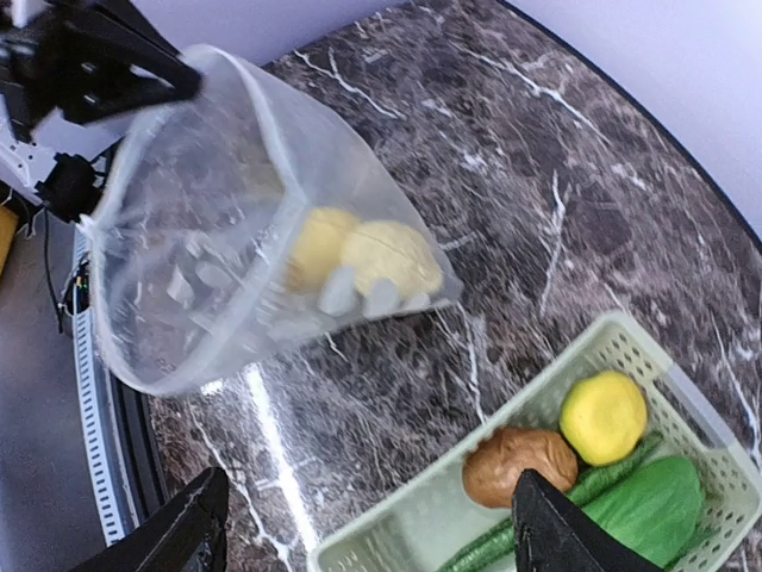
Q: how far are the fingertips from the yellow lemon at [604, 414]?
About 24.2cm
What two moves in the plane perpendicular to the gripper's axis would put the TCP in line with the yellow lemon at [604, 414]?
Right 17.2cm and down 10.8cm
